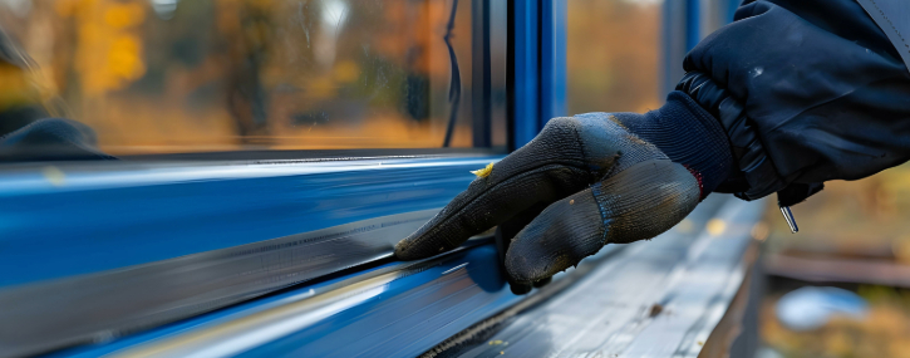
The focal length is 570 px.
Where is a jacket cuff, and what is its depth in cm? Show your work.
Pixel: (741, 142)
Opposite edges: (692, 72), (787, 201)
Span in pixels = √((787 - 692)² + (201 - 72)²) = 160 px
Real span ≈ 9.8 cm
Distance from the camera = focal length × real span / span in pixels = 570 × 9.8 / 160 = 34.9 cm
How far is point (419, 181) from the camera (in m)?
0.377
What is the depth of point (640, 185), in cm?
30.9
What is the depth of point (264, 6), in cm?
30.7
